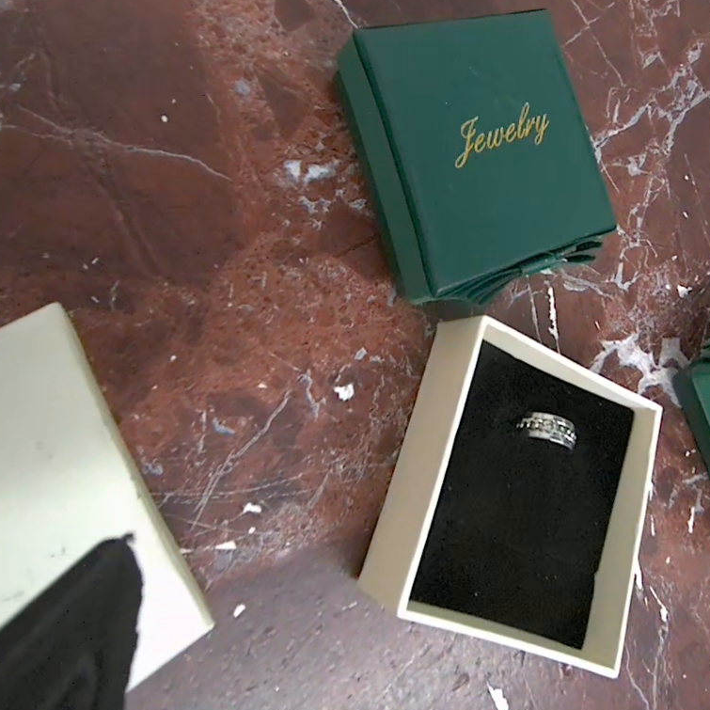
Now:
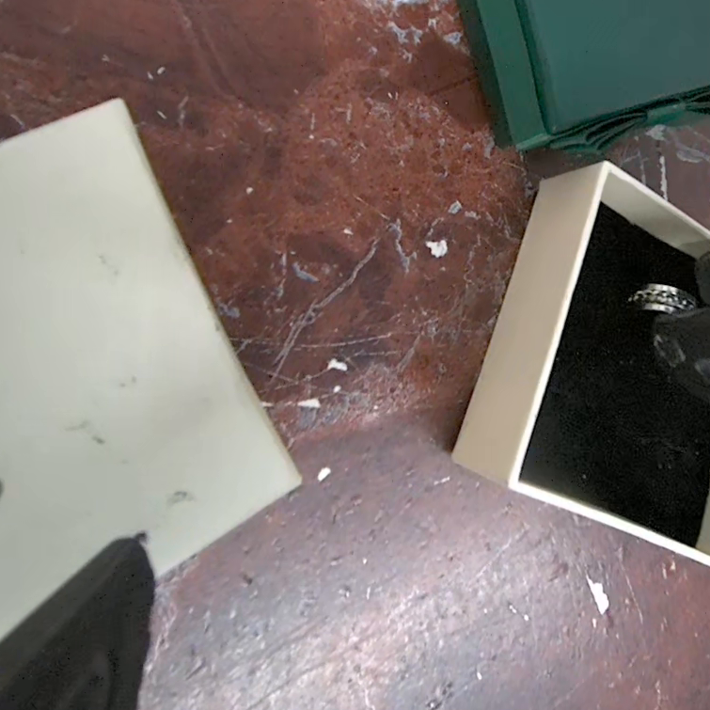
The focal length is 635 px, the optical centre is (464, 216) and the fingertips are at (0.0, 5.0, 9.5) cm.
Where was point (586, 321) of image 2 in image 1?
[477, 450]
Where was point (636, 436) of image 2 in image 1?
[524, 553]
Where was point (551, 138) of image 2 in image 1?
[437, 298]
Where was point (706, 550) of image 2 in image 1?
[587, 654]
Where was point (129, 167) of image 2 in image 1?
[65, 363]
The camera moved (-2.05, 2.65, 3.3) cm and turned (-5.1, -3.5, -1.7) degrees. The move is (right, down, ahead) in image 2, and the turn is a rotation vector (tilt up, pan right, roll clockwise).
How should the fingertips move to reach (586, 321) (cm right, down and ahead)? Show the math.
In image 1: (477, 450)
Lens distortion: small
Without the rotation = (477, 450) rotated by (5.1, 3.5, 1.7) degrees = (509, 389)
Parallax in x = 509 − 586 = -77 px
Pixels from centre = 509 − 464 = 45 px
Depth = (focal length × move right − pixels from centre × move ahead) / parallax = (635 × (-2.05) − 45 × 3.3) / (-77) = (-1301.75 − 148.5) / (-77) = -1450.25 / (-77) = 18.8 cm
Right of the camera ≈ 3.6 cm
Down from the camera ≈ 2.9 cm
From the fingertips = (right, down, depth) − fingertips = (3.6, 2.9, 18.8) − (0.0, 5.0, 9.5) = (3.6, -2.1, 9.3) cm
Would the fingertips close on that exact spot? no
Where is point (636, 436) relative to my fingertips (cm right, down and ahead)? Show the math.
In image 1: (524, 553)
Lens distortion: small
Without the rotation = (524, 553) rotated by (5.1, 3.5, 1.7) degrees = (551, 488)
Parallax in x = 551 − 636 = -85 px
Pixels from centre = 551 − 464 = 87 px
Depth = (focal length × move right − pixels from centre × move ahead) / parallax = (635 × (-2.05) − 87 × 3.3) / (-85) = (-1301.75 − 287.1) / (-85) = -1588.85 / (-85) = 18.7 cm
Right of the camera ≈ 5.1 cm
Down from the camera ≈ 6.1 cm
From the fingertips = (right, down, depth) − fingertips = (5.1, 6.1, 18.7) − (0.0, 5.0, 9.5) = (5.1, 1.1, 9.2) cm
Would the fingertips close on that exact spot? no
